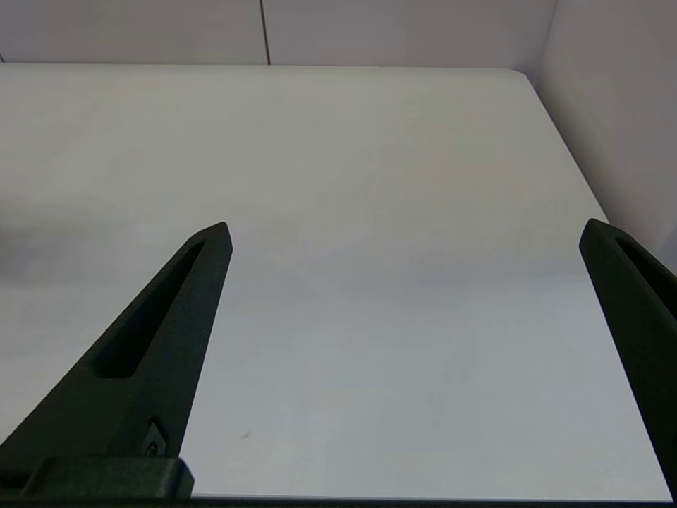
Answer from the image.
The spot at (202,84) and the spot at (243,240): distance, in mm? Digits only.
348
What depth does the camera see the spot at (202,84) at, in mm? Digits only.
644
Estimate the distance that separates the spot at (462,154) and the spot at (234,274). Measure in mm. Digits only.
289
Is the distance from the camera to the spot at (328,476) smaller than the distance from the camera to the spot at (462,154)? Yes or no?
yes
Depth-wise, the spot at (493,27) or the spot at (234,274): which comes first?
spot at (234,274)
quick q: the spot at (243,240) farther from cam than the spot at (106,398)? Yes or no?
yes
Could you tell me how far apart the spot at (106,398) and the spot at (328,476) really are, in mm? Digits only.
207
